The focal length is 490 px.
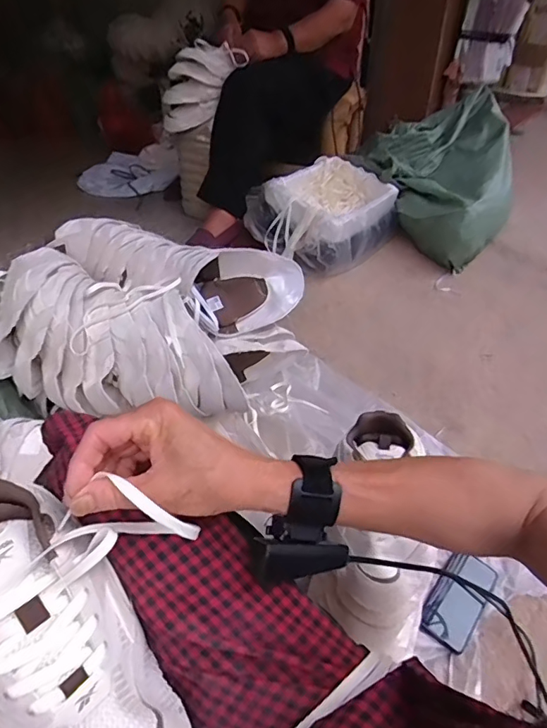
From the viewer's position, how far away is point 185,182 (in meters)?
1.462

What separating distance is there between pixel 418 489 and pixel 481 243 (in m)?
1.189

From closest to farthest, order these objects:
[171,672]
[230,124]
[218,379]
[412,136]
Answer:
1. [171,672]
2. [218,379]
3. [230,124]
4. [412,136]

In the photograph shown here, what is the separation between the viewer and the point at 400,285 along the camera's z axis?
1363 millimetres

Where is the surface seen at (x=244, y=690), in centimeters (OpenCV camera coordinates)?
(-2.0, 22.3, 33.7)

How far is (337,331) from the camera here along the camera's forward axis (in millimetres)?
1162

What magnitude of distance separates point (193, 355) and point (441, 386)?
0.590 meters

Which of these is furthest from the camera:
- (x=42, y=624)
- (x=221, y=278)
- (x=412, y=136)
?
(x=412, y=136)

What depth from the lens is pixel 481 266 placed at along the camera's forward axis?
1.455 meters

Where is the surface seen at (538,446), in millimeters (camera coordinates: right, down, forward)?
(547, 171, 1018)

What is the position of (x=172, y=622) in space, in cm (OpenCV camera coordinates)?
(-7.1, 18.2, 34.7)

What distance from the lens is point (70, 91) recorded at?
2.237 m

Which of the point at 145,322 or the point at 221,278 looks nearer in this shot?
the point at 145,322

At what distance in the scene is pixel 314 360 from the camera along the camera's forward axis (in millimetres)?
1099

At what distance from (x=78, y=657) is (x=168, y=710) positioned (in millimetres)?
69

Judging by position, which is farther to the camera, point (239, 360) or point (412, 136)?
point (412, 136)

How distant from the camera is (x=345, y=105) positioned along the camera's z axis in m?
1.441

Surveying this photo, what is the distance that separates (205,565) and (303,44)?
1.356 m

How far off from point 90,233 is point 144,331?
250 mm

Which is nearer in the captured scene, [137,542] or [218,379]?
[137,542]

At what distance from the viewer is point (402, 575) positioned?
62.6 centimetres

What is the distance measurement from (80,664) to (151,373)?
1.549 feet

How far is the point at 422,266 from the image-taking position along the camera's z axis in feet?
4.692
